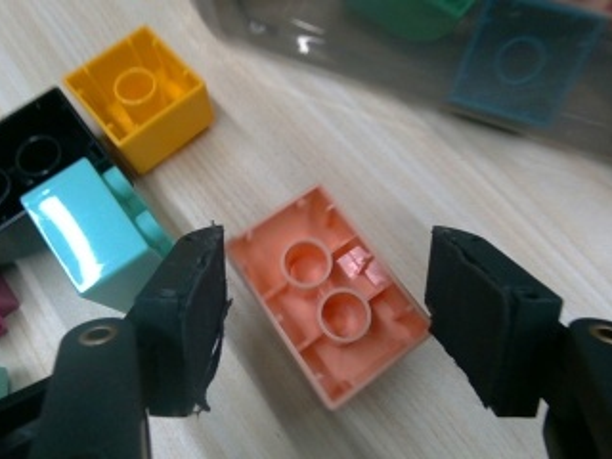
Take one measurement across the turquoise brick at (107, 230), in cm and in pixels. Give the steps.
Actual size ~ 2.4 cm
Opposite edges: (60, 262), (144, 206)
Apparent size = sqrt((144 - 60)**2 + (262 - 206)**2) = 101 px
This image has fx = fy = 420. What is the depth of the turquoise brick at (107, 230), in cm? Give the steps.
Distance from the camera = focal length * actual size / apparent size = 420 * 2.4 / 101 = 10.0 cm
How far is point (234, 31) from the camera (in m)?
0.152
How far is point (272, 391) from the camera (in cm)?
11.7
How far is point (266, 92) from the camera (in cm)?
15.0
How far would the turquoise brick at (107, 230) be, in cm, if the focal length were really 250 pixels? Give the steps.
Distance from the camera = focal length * actual size / apparent size = 250 * 2.4 / 101 = 5.9 cm
